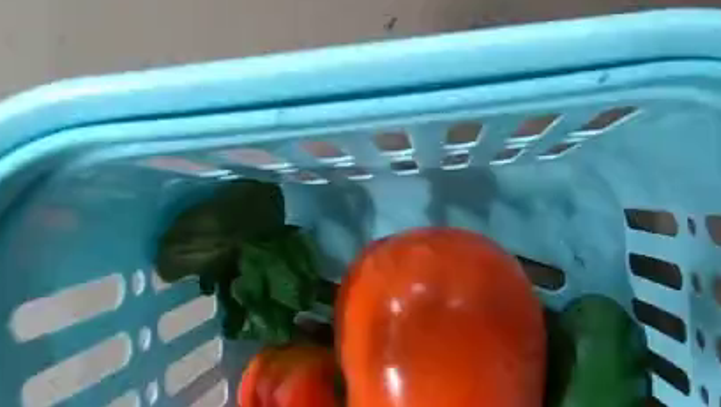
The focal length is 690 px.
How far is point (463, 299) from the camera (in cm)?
20.1
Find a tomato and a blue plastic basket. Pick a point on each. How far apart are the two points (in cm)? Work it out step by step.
Tomato: at (437, 324), depth ≈ 19.9 cm
Blue plastic basket: at (704, 165), depth ≈ 17.5 cm
Difference across the image ≈ 8.1 cm
Depth difference = 19.9 − 17.5 = 2.4 cm
Distance = √(difference across the image² + depth difference²) = √(8.1² + 2.4²) = 8.4 cm
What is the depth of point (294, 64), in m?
0.118
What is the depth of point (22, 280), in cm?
14.7
